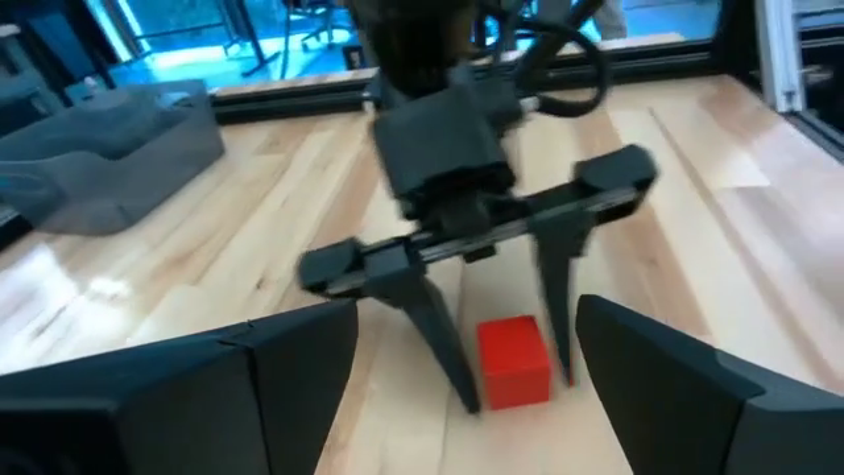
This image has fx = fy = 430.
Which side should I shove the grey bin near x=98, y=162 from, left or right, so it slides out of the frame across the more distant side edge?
Left
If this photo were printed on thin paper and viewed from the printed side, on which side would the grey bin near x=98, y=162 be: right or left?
Left
